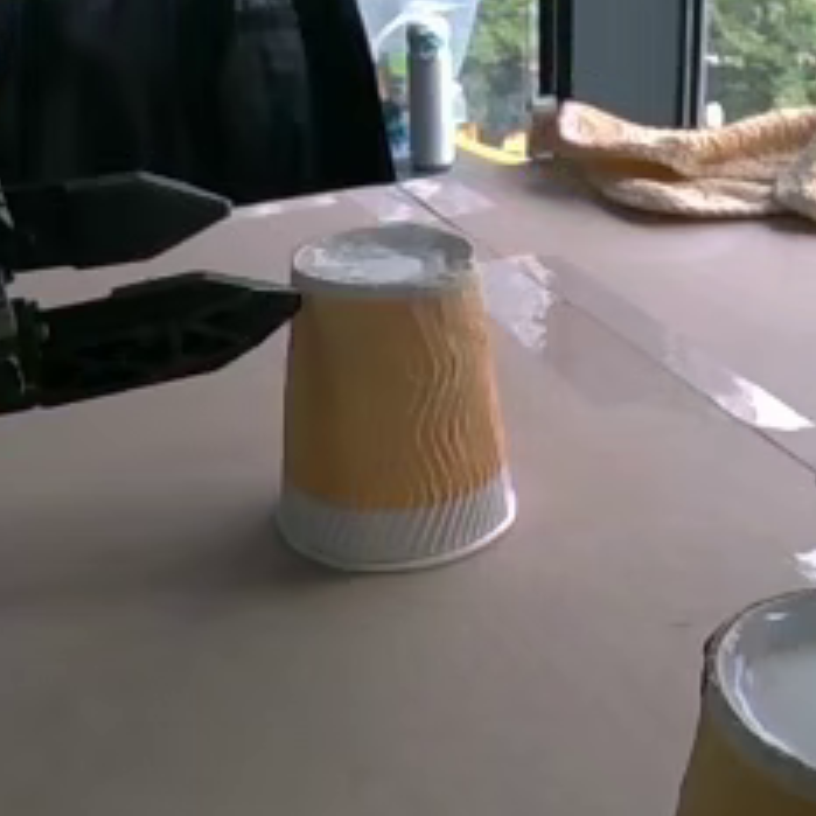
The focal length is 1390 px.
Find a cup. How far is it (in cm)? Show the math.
Pixel: (393, 446)
Opposite edges: (395, 225), (395, 569)
Apparent size = 569 - 225 = 344 px
Physical size: about 10.0 cm
Distance from the camera = focal length * physical size / apparent size = 1390 * 10.0 / 344 = 40.4 cm
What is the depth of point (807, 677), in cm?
21.0
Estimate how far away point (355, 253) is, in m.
0.399
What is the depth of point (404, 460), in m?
0.386
